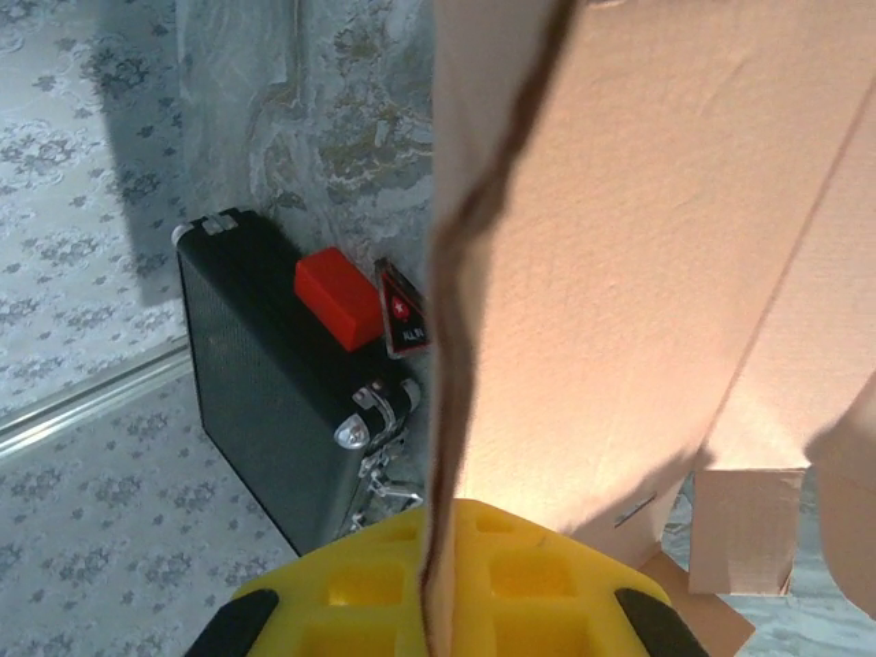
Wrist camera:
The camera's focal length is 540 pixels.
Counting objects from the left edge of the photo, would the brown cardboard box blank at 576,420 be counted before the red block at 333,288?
No
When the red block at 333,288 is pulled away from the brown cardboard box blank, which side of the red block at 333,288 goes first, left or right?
Left
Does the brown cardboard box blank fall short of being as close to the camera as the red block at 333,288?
No
